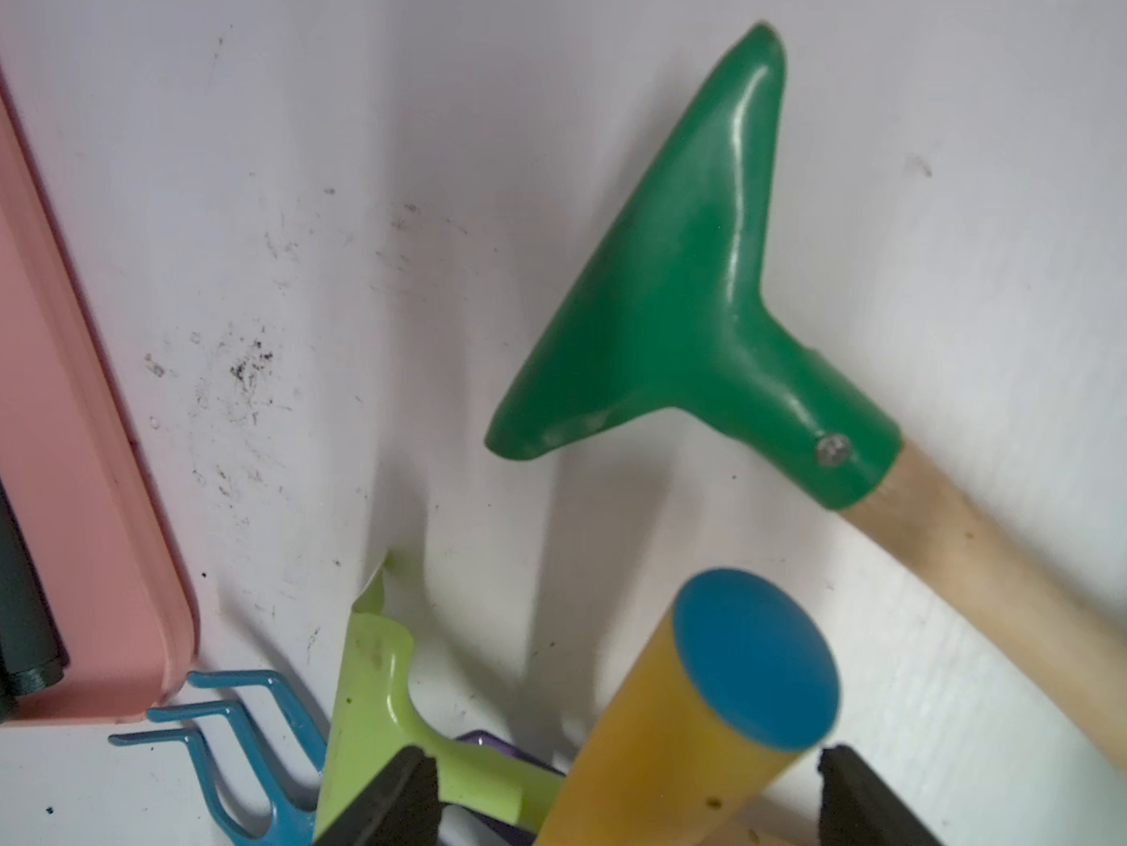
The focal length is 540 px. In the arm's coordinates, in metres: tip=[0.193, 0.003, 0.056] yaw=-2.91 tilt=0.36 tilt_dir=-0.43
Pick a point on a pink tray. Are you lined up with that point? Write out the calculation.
Pink tray: at (52, 404)
Spot straight below the gripper: (623, 772)
Error right in the picture ≈ -0.210 m
Error up in the picture ≈ 0.044 m
Picture right, in the arm's axes = (cos(yaw), sin(yaw)) = (cos(-2.91), sin(-2.91)) = (-0.973, -0.230)
Picture up, in the arm's axes = (-sin(yaw), cos(yaw)) = (0.230, -0.973)
Move = error right × picture right + error up × picture up = -0.210 × (-0.973, -0.230) + 0.044 × (0.230, -0.973) = (0.214, 0.005) m
New position = tip + move = (0.193, 0.003) + (0.214, 0.005) = (0.407, 0.008) m
Length of the move = √(0.214² + 0.005²) = 0.214 m
Lined up (within 0.02 m)? 0.214 ≥ 0.02, so no
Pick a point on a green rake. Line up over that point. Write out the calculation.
Green rake: at (682, 318)
Spot straight below the gripper: (623, 772)
Error right in the picture ≈ 0.006 m
Error up in the picture ≈ 0.072 m
Picture right, in the arm's axes = (cos(yaw), sin(yaw)) = (cos(-2.91), sin(-2.91)) = (-0.973, -0.230)
Picture up, in the arm's axes = (-sin(yaw), cos(yaw)) = (0.230, -0.973)
Move = error right × picture right + error up × picture up = 0.006 × (-0.973, -0.230) + 0.072 × (0.230, -0.973) = (0.011, -0.071) m
New position = tip + move = (0.193, 0.003) + (0.011, -0.071) = (0.204, -0.068) m
Length of the move = √(0.011² + (-0.071)²) = 0.072 m
Lined up before the move (within 0.02 m)? 0.072 ≥ 0.02, so no
